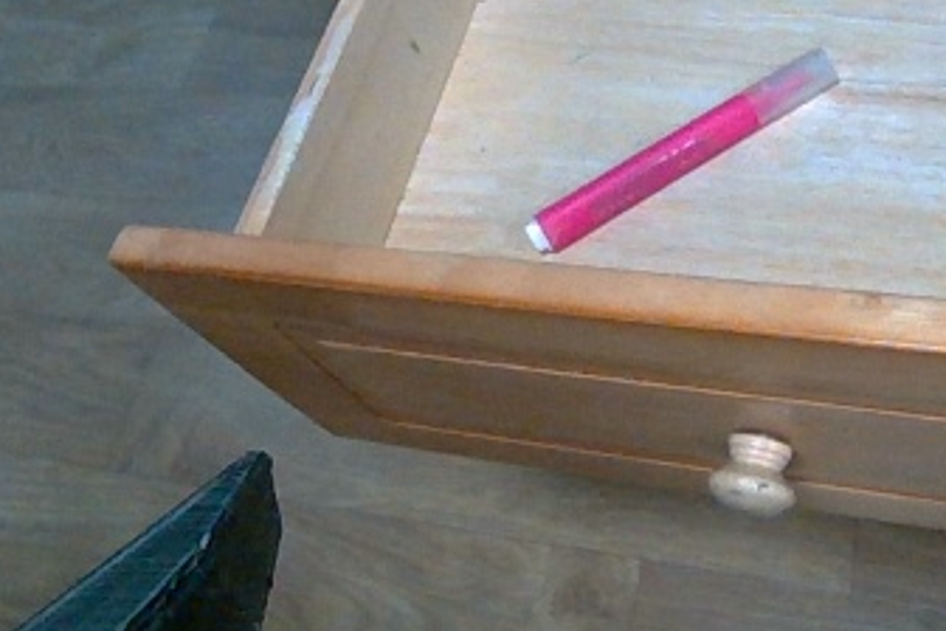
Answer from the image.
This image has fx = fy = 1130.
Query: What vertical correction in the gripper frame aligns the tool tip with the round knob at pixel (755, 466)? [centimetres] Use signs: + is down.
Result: 14.4
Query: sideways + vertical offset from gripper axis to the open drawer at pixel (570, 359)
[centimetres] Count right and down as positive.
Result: -2.3, 11.1
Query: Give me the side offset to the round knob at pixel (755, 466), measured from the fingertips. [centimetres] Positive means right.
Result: 2.8
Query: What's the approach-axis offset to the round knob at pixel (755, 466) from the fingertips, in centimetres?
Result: 16.3
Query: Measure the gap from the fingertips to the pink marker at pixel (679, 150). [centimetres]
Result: 31.1
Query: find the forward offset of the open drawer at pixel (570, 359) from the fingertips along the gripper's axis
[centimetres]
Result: 16.8
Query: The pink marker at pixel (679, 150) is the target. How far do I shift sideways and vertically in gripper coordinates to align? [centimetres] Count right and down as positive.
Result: 1.1, 10.9
